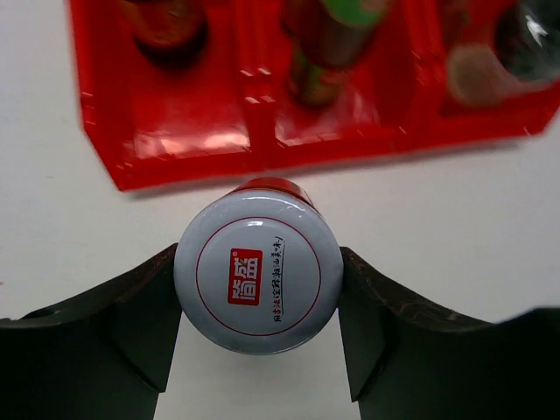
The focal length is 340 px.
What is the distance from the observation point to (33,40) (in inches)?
11.88

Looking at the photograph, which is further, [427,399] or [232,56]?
[232,56]

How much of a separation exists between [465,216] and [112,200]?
320mm

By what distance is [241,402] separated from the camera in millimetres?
301

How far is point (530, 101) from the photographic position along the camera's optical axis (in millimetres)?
272

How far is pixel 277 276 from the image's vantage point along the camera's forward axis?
0.118 m

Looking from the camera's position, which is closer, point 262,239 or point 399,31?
point 262,239

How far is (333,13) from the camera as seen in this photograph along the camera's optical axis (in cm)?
18.2

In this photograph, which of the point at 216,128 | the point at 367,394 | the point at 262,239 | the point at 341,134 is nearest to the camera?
the point at 367,394

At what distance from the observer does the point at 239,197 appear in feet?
0.387

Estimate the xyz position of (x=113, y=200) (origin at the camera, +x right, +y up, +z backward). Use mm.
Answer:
(-141, 11, -301)

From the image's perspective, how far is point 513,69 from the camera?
22.5 centimetres

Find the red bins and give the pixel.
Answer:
(193, 144)

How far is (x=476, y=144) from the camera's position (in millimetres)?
318

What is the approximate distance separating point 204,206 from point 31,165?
0.155 metres

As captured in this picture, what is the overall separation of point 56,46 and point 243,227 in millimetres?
303

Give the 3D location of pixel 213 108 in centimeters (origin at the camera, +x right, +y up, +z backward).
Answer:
(-5.3, 9.3, -30.5)

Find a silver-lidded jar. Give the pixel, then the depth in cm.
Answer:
(255, 274), 11.8 cm

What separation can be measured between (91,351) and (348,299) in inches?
3.06
